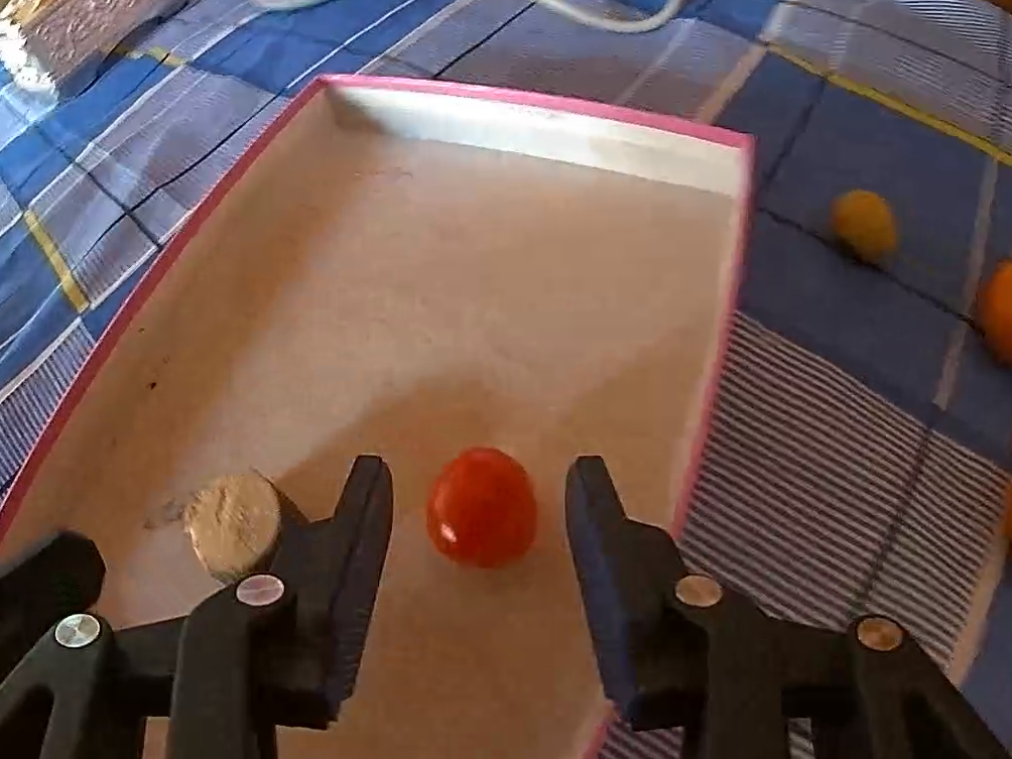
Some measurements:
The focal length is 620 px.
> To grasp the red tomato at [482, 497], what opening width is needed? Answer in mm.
~28 mm
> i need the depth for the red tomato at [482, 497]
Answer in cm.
~14.9 cm
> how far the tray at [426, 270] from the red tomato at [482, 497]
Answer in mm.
~97 mm
